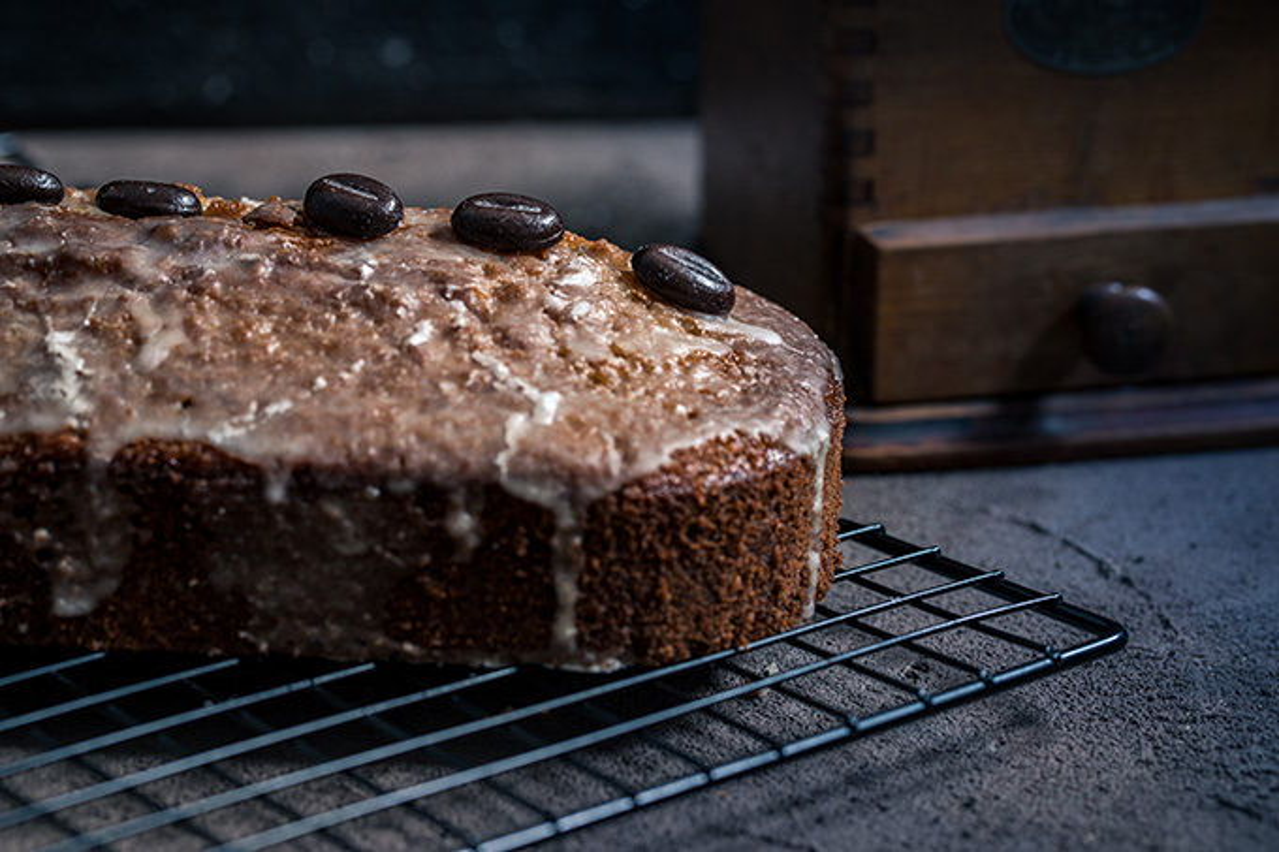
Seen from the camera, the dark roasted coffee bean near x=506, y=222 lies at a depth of 298 millimetres.
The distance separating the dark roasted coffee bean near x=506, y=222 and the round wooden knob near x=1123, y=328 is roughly 124 millimetres.
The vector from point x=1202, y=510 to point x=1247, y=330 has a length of 46 millimetres.
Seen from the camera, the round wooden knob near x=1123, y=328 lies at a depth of 368 millimetres.
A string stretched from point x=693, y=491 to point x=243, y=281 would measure 68 millimetres.
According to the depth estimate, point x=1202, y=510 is 360 millimetres from the camera.
